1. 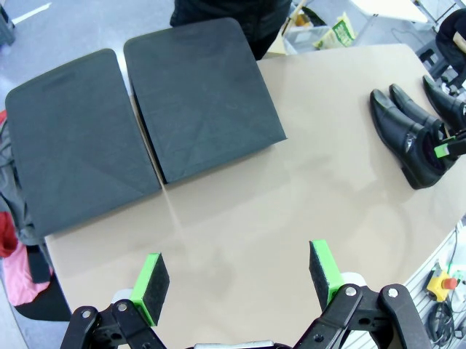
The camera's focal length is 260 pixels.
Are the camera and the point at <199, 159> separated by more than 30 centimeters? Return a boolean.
true

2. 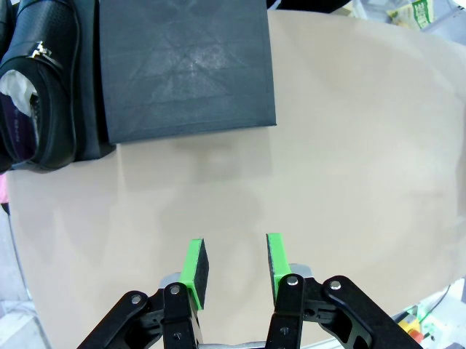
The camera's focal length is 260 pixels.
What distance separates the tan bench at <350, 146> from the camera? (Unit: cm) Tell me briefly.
Close to 40.5 centimeters.

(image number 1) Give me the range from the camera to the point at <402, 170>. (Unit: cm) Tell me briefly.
Roughly 55.7 centimeters.

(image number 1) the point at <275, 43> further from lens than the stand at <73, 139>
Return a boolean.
true

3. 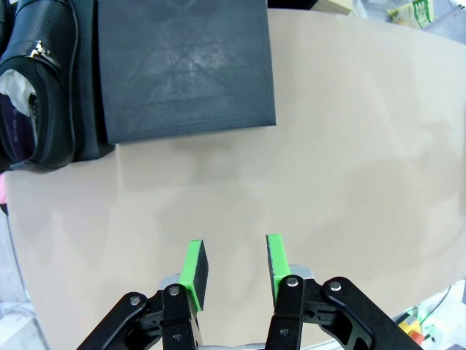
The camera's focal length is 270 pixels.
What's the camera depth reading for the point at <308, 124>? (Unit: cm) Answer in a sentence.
That's 39.7 centimeters.

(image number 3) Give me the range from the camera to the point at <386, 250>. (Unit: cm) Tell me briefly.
About 41.4 centimeters.

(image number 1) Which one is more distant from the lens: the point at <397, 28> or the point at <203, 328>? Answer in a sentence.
It would be the point at <397, 28>.

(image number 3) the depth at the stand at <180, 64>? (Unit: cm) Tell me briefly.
29.5 centimeters, roughly.

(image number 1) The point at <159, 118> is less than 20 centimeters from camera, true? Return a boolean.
false

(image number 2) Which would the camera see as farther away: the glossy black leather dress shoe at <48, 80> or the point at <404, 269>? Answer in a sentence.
I'd go with the point at <404, 269>.

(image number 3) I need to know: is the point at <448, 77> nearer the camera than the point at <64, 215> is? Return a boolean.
false

